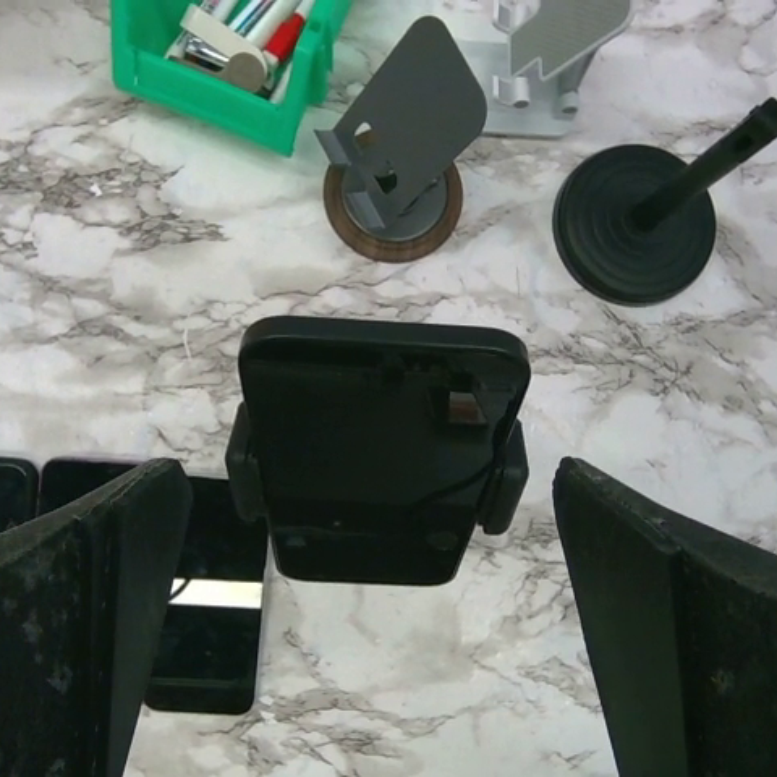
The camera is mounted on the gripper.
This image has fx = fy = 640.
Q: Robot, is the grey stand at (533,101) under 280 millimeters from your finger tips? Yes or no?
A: no
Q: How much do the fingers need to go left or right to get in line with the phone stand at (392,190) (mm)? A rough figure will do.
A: right by 7 millimeters
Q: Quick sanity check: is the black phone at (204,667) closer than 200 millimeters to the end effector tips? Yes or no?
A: no
